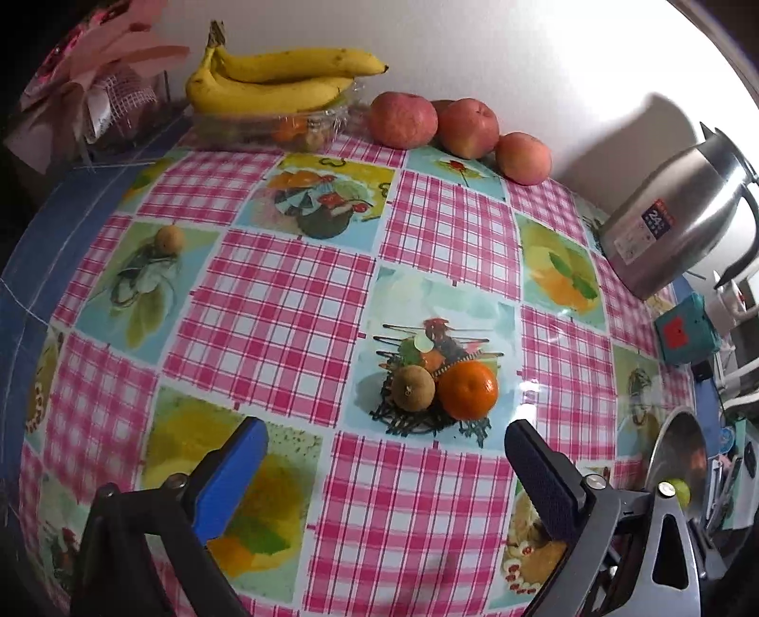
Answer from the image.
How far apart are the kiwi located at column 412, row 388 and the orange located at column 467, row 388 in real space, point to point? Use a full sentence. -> The estimated distance from the orange located at column 467, row 388 to the kiwi located at column 412, row 388 is 1.2 inches.
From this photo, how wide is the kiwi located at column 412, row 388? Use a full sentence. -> The kiwi located at column 412, row 388 is approximately 1.0 inches in width.
